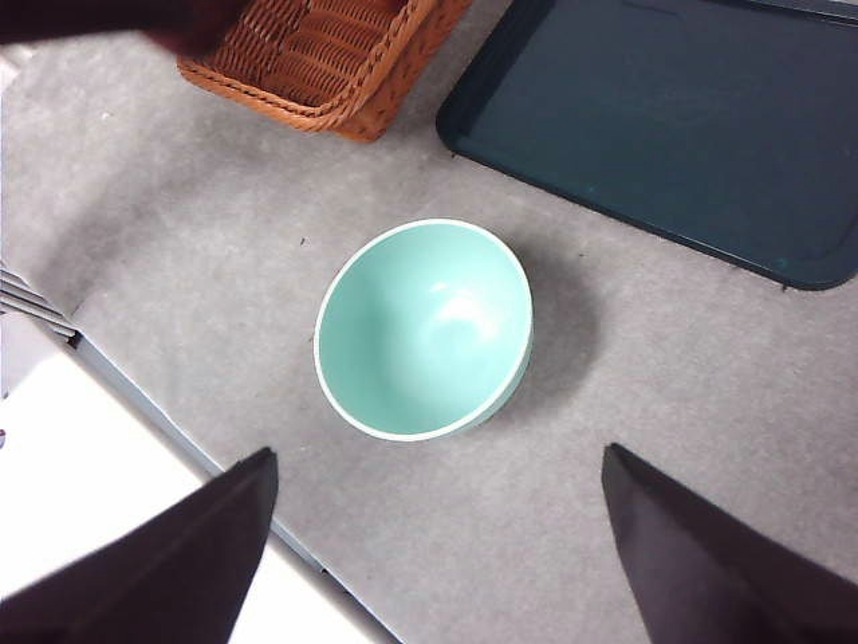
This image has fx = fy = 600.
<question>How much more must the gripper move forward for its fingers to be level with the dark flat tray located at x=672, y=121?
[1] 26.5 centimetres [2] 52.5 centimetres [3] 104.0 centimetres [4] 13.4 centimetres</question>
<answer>[1] 26.5 centimetres</answer>
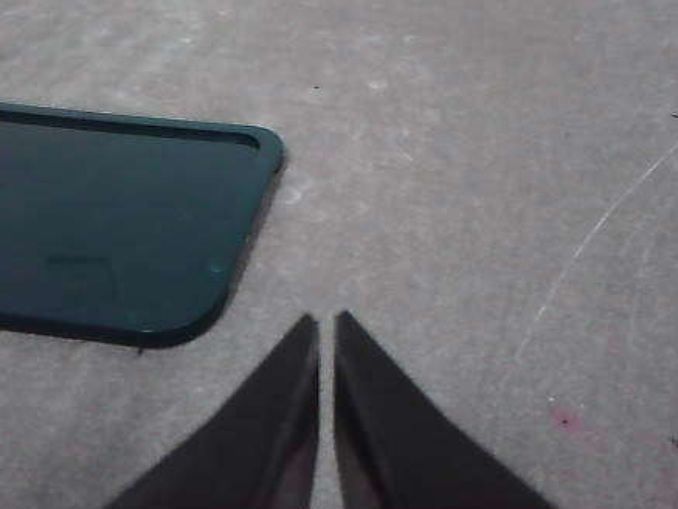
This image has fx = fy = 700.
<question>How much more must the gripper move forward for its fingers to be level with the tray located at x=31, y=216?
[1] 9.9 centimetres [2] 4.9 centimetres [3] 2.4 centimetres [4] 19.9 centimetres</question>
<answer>[4] 19.9 centimetres</answer>
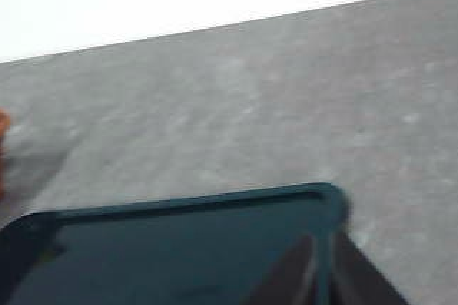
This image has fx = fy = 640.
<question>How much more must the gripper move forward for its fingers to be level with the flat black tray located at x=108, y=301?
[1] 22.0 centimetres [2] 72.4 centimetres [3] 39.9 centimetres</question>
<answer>[1] 22.0 centimetres</answer>
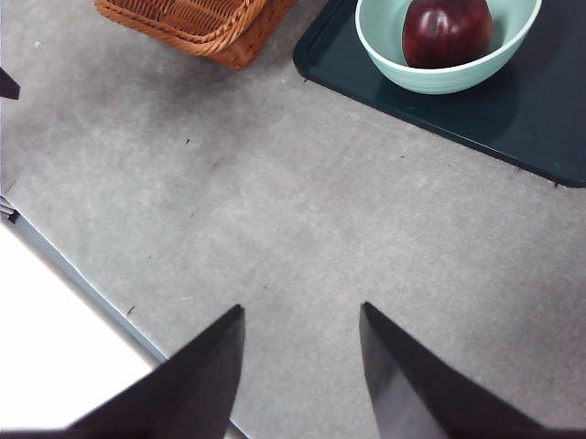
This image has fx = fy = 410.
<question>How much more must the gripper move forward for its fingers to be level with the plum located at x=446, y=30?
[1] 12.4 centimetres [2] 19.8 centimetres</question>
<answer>[2] 19.8 centimetres</answer>
